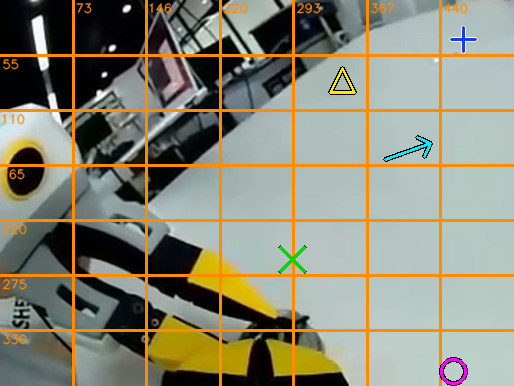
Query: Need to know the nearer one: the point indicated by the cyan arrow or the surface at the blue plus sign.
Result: the point indicated by the cyan arrow
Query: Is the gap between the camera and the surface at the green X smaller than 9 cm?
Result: no
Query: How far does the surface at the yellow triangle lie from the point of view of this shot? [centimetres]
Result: 50.7 cm
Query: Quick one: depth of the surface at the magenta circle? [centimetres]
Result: 8.7 cm
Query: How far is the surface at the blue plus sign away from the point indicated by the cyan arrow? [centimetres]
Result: 29.8 cm
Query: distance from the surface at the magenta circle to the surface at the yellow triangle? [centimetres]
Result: 50.6 cm
